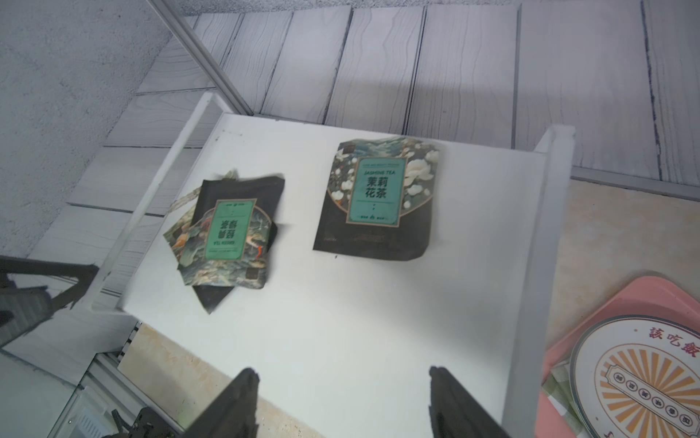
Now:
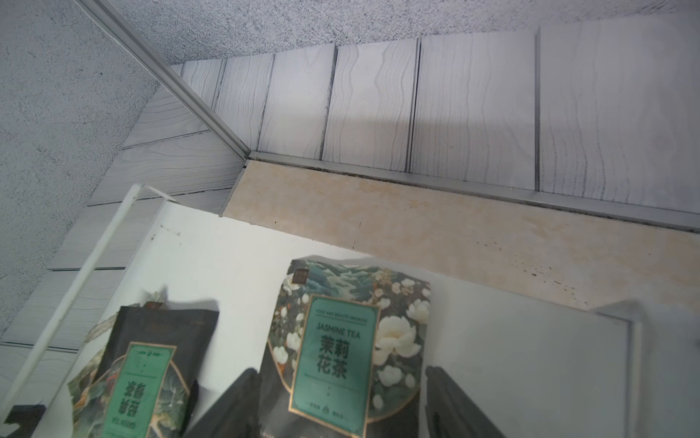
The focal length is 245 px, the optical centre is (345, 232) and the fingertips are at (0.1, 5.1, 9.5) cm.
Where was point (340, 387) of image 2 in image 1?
[381, 203]
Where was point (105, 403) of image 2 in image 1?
[205, 236]
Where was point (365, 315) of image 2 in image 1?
[398, 162]
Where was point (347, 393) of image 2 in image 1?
[387, 205]
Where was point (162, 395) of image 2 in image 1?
[251, 224]
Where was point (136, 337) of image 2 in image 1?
[221, 197]
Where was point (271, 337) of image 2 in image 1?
[329, 187]
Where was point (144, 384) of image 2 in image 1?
[236, 220]
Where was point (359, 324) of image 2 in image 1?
[394, 167]
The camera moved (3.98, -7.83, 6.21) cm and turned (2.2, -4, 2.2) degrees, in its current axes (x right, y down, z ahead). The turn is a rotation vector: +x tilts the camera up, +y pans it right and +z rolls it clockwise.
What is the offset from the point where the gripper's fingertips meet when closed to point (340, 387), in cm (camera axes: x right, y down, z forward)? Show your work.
Same point in image 1: (381, 203)
Lens distortion: small, but non-square pixels can throw off triangulation
Estimated depth ~ 11.0 cm
Right of the camera ~ -0.2 cm
Down from the camera ~ 6.5 cm
From the fingertips = (right, down, depth) - fingertips = (-0.2, 6.5, 11.0) - (0.1, 5.1, 9.5) = (-0.3, 1.4, 1.5) cm
If I closed now, would that point be between the fingertips? no
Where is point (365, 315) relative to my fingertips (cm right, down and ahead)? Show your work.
Same point in image 1: (398, 162)
Lens distortion: small, but non-square pixels can throw off triangulation
Estimated depth ~ 11.6 cm
Right of the camera ~ 1.0 cm
Down from the camera ~ 3.6 cm
From the fingertips = (right, down, depth) - fingertips = (1.0, 3.6, 11.6) - (0.1, 5.1, 9.5) = (0.9, -1.5, 2.1) cm
If I closed now, would that point be between the fingertips? no
